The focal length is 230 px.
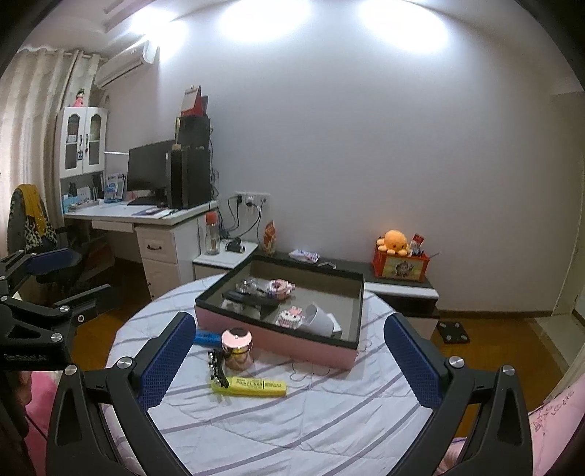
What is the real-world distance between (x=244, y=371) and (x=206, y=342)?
8.1 centimetres

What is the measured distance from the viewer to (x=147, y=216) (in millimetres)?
1042

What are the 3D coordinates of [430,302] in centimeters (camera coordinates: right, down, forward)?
(80.4, 29.3, 107.3)

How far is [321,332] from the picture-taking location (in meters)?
0.31

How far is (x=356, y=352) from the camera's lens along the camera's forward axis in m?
0.28

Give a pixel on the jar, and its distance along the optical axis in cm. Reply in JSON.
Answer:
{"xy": [238, 348], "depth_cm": 27.8}

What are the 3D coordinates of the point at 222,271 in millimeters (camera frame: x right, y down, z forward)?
(-364, 112, 1219)

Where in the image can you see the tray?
(351, 330)

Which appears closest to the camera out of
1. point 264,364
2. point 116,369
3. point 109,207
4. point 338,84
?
point 116,369

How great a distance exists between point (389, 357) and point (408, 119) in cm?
137.4

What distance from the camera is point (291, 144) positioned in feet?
4.20

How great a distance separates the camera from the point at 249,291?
0.48 meters

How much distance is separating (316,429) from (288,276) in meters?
0.36

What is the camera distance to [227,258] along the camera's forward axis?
129.9 centimetres

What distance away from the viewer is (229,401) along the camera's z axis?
236 mm

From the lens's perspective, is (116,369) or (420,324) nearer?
(116,369)

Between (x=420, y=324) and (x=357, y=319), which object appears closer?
(x=357, y=319)

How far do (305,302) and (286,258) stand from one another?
97.1 cm

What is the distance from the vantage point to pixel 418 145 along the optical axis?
44.10 inches

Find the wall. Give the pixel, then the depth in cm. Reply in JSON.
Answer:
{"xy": [366, 110], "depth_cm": 111.5}
